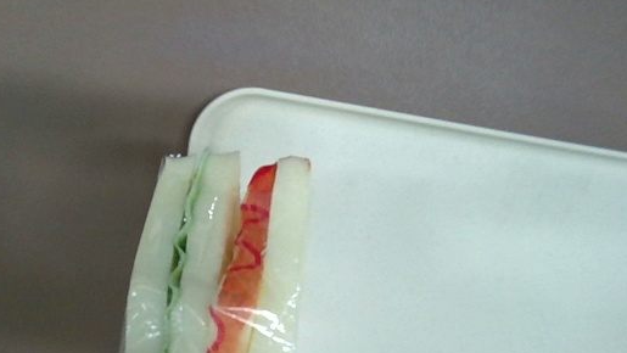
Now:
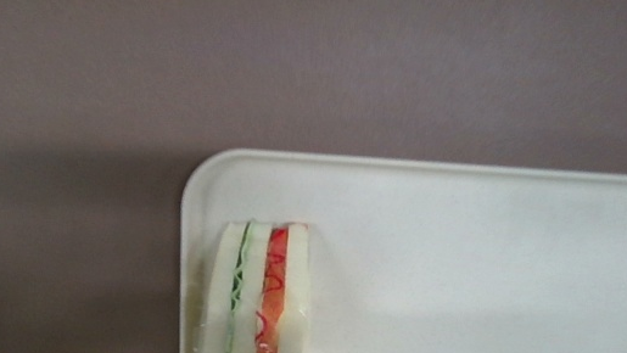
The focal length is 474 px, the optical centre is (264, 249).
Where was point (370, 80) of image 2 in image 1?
[392, 31]
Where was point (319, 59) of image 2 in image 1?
[344, 1]
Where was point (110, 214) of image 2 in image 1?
[110, 144]
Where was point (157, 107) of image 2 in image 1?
[171, 34]
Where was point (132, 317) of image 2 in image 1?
[124, 252]
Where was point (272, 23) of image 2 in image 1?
out of view
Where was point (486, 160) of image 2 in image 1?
[492, 123]
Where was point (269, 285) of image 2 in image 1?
moved
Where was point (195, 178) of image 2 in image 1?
[206, 113]
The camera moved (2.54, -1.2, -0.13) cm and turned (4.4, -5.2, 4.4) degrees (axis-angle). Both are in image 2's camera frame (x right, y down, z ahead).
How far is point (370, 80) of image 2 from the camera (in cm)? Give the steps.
In image 1: (392, 31)
Lens distortion: small
Without the rotation = (392, 31) rotated by (-4.4, 5.2, -4.4) degrees = (418, 58)
Disparity in x = 418 - 370 = 48 px
Pixels from centre = 418 - 264 = 154 px
Depth = (focal length * move right - pixels from centre * move ahead) / disparity = (474 * 2.54 - 154 * (-0.13)) / 48 = (1203.96 - (-20.02)) / 48 = 1223.98 / 48 = 25.5 cm
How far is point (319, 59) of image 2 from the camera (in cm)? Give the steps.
In image 1: (344, 1)
Lens distortion: small
Without the rotation = (344, 1) rotated by (-4.4, 5.2, -4.4) degrees = (368, 35)
Disparity in x = 368 - 319 = 49 px
Pixels from centre = 368 - 264 = 104 px
Depth = (focal length * move right - pixels from centre * move ahead) / disparity = (474 * 2.54 - 104 * (-0.13)) / 49 = (1203.96 - (-13.52)) / 49 = 1217.48 / 49 = 24.8 cm
